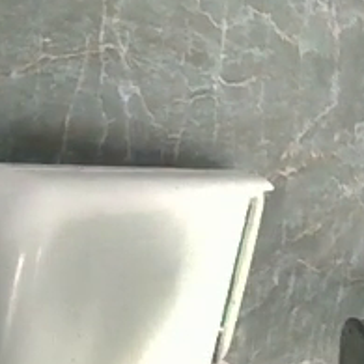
checking depth order, the remote located at (x=73, y=333) or pixel (x=307, y=282) nearer the camera?
[A] pixel (x=307, y=282)
[B] the remote located at (x=73, y=333)
B
Tell me the distance from the viewpoint to pixel (x=19, y=353).
[A] 24.1 in
[B] 7.3 in
[C] 4.0 in
[D] 13.2 in
C
Give me the depth of pixel (x=83, y=144).
[A] 1.8 in
[B] 4.3 in
[C] 6.7 in
[D] 2.8 in
C
Guess how far pixel (x=51, y=69) is from the lens.
[A] 12.4 in
[B] 6.2 in
B
What's the distance from my viewpoint to pixel (x=250, y=166)?
[A] 18.1 in
[B] 9.1 in
B
i need the depth for pixel (x=77, y=280)
[A] 4.5 in
[B] 8.2 in
A
Distance of pixel (x=107, y=340) from the lens?
[A] 5.2 in
[B] 14.2 in
[C] 7.2 in
[D] 10.1 in
A
